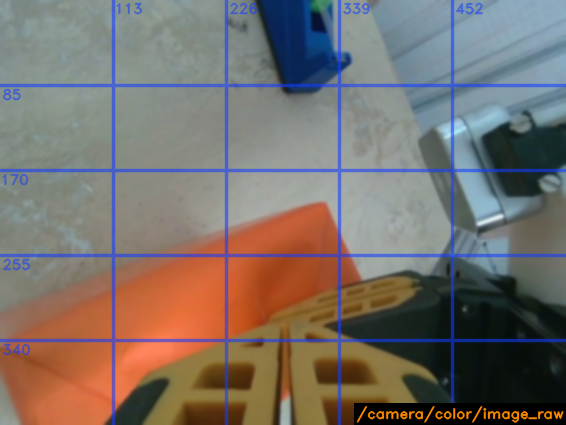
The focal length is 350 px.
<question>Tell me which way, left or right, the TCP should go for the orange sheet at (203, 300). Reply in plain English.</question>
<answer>From what I can see, left.</answer>
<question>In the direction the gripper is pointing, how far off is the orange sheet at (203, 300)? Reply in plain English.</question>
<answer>About 0.033 meters along the axis.</answer>
